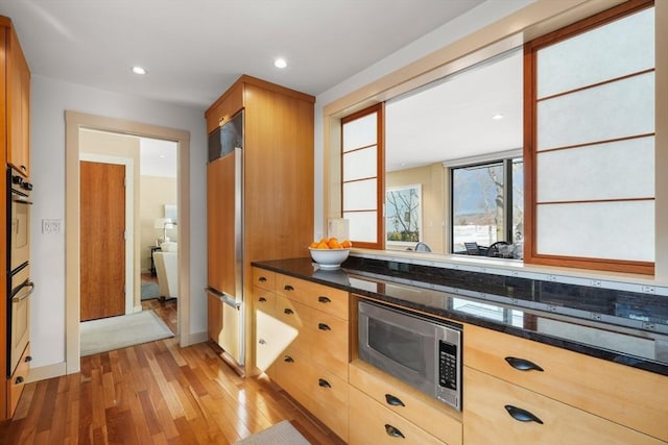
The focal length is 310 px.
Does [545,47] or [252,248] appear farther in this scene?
[252,248]

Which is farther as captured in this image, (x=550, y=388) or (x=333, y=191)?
(x=333, y=191)

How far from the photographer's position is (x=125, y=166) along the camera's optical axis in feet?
13.6

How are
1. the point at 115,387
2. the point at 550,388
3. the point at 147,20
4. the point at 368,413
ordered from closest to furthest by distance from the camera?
the point at 550,388, the point at 368,413, the point at 147,20, the point at 115,387

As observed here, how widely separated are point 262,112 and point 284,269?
1.33 meters

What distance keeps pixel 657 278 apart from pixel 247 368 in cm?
250

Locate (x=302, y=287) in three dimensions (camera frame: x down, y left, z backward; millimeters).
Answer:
(414, 204, -1978)

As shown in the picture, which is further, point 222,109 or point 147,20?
point 222,109

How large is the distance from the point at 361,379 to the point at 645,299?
121cm

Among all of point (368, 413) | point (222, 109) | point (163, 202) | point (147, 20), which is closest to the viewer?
point (368, 413)

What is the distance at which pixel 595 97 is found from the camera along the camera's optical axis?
1392mm

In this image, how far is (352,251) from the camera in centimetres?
254

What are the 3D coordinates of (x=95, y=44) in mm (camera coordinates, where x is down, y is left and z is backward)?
(-1174, 1568, -2031)

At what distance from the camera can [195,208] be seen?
128 inches

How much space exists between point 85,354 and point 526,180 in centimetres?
384

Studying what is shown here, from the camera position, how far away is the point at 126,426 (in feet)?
6.16

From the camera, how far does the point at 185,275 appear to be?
3.17m

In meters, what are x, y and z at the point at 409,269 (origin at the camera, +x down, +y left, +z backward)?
(0.32, -0.51, -2.08)

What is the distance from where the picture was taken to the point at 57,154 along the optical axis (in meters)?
2.57

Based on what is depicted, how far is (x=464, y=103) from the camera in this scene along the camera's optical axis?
333 cm

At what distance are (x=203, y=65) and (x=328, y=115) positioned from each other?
1051 millimetres

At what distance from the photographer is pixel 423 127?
4.22m

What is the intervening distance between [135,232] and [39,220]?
175 cm
